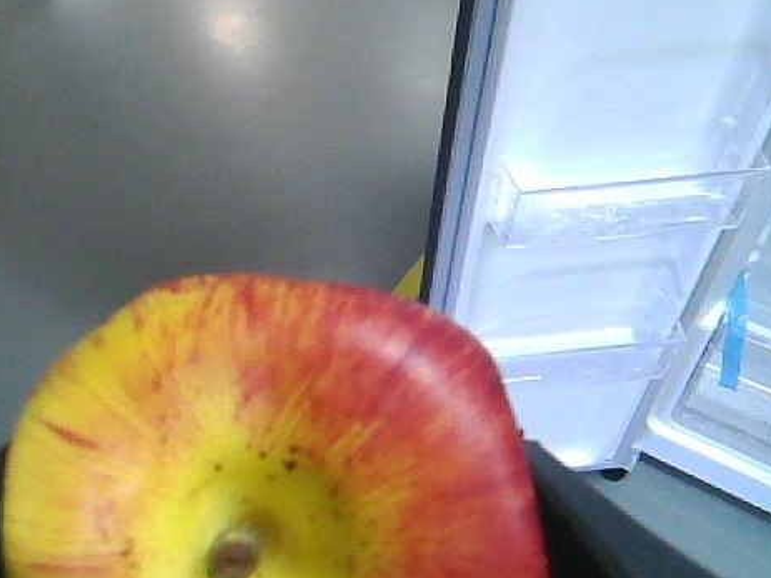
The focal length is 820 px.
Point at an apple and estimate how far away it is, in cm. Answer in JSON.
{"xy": [272, 502], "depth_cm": 9.5}
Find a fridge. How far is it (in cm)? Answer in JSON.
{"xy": [623, 227], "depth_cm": 89.9}
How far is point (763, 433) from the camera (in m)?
1.34
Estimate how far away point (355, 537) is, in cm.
9.2
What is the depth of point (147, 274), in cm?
184.4
